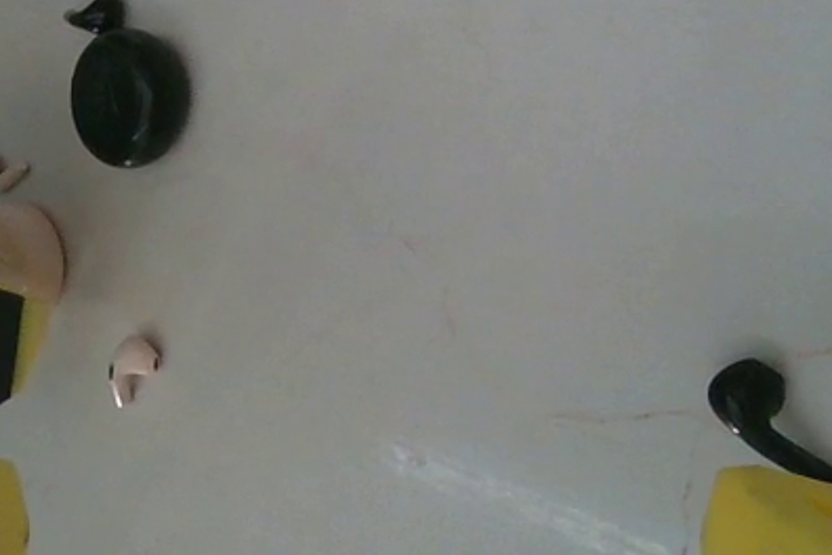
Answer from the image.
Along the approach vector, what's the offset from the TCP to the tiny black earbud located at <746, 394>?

0.078 m.

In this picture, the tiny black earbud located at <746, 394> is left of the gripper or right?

For the tiny black earbud located at <746, 394>, it's right.

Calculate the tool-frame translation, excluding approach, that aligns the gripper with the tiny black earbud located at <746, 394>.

The in-plane displacement from the gripper axis to the tiny black earbud located at <746, 394> amounts to 0.087 m right and 0.049 m down.

